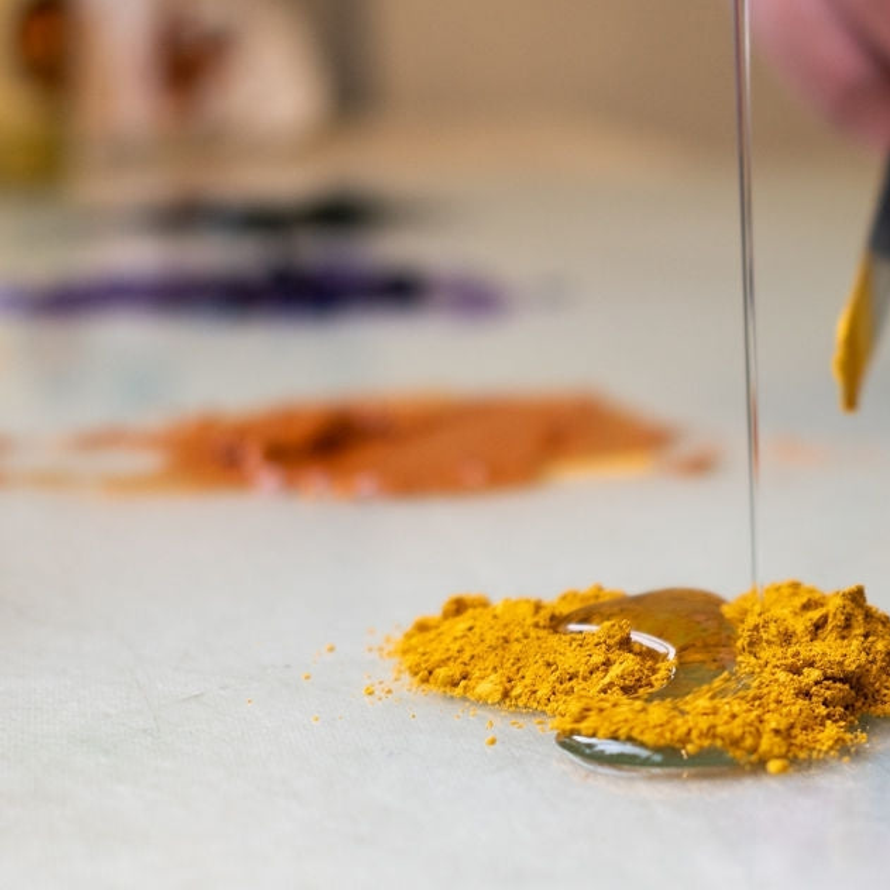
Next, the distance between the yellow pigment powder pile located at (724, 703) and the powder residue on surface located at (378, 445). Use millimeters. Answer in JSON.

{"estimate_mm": 113}

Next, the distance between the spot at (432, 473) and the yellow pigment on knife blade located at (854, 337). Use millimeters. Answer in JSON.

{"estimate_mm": 58}

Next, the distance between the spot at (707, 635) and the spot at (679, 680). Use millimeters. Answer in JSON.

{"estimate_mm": 9}

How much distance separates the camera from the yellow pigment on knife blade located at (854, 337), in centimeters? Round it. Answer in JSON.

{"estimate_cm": 31}

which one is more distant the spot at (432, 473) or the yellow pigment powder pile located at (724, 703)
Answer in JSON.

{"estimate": "spot at (432, 473)"}

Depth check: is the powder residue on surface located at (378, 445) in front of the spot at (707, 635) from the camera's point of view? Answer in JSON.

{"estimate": false}

